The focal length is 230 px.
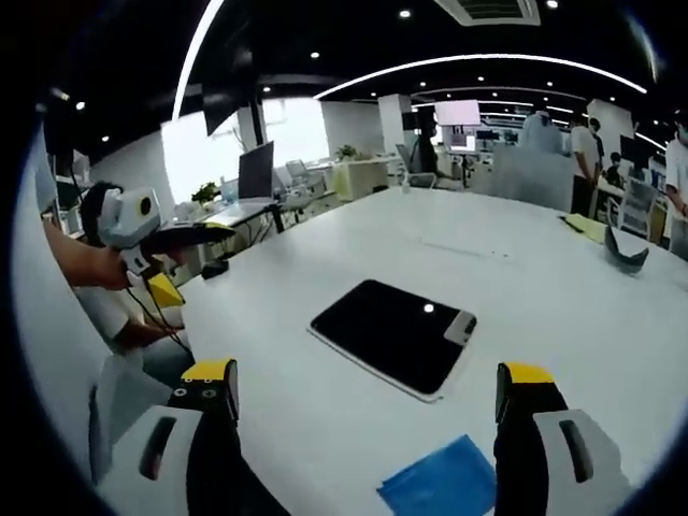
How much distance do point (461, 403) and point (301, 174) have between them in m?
4.428

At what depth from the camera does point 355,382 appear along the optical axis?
0.261 metres

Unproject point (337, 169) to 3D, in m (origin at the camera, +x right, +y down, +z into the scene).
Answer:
(-0.382, -1.775, 4.000)

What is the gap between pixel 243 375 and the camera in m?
0.279

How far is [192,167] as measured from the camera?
320.8 centimetres

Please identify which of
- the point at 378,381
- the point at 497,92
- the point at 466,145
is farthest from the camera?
the point at 497,92

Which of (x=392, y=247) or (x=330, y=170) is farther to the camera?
(x=330, y=170)

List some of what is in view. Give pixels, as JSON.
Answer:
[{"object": "dark rectangular mirror", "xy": [396, 333]}, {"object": "blue cleaning cloth", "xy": [441, 492]}, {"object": "yellow sheet", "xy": [586, 225]}]

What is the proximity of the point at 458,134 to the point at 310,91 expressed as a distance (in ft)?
13.486

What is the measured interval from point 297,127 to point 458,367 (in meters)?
5.643

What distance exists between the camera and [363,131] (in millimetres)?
5656

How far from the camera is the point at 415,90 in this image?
4.901 meters

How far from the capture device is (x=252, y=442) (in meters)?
0.185

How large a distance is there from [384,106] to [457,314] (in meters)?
6.899

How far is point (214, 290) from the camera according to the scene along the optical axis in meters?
0.510

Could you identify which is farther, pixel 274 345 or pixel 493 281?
pixel 493 281

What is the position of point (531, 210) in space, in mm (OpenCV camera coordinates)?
(713, -219, 709)

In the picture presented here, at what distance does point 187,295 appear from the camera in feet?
1.672
